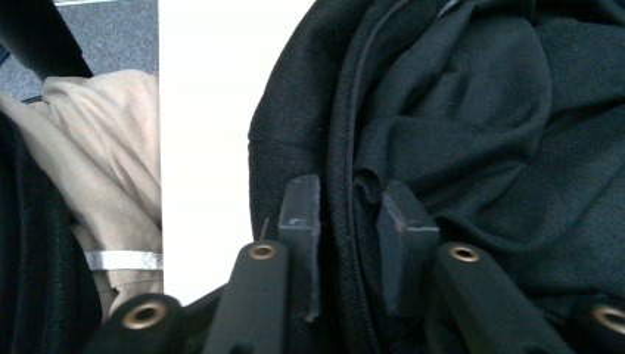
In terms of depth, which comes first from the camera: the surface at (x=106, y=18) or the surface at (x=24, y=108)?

the surface at (x=24, y=108)

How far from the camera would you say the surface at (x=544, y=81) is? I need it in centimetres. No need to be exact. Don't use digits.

twelve centimetres

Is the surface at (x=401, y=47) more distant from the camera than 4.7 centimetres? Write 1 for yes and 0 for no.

1

